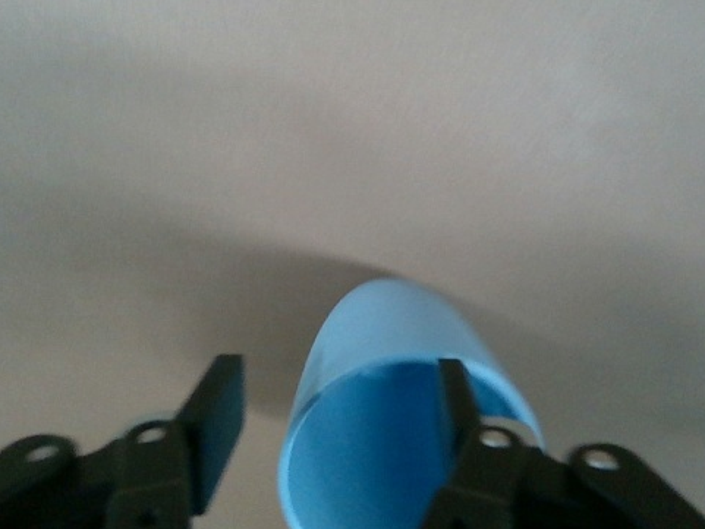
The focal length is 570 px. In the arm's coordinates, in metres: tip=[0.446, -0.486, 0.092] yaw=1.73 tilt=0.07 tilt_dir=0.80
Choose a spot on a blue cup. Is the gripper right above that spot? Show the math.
Blue cup: at (364, 468)
Where the gripper would land: (340, 330)
Error right in the image ~ 0.008 m
Error up in the image ~ -0.050 m
Image right, in the arm's axes = (cos(yaw), sin(yaw)) = (cos(1.73), sin(1.73)) = (-0.159, 0.987)
Image up, in the arm's axes = (-sin(yaw), cos(yaw)) = (-0.987, -0.159)
Move = error right * image right + error up * image up = 0.008 * (-0.159, 0.987) + (-0.050) * (-0.987, -0.159) = (0.048, 0.016) m
New position = tip + move = (0.446, -0.486) + (0.048, 0.016) = (0.494, -0.470) m
Length of the move = sqrt(0.048**2 + 0.016**2) = 0.051 m
Lined up (within 0.02 m)? 0.051 >= 0.02, so no
